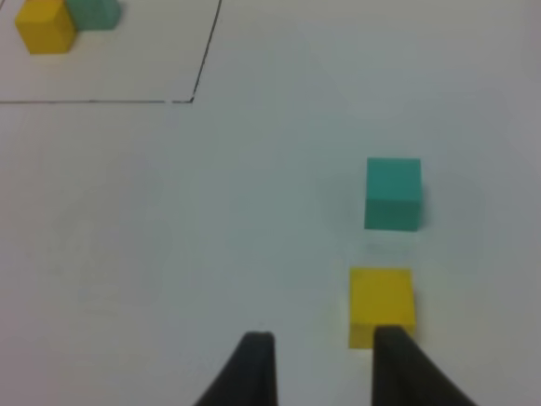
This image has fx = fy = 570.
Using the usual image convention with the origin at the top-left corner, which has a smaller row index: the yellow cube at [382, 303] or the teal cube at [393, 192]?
the teal cube
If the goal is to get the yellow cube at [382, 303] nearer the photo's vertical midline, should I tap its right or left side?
right
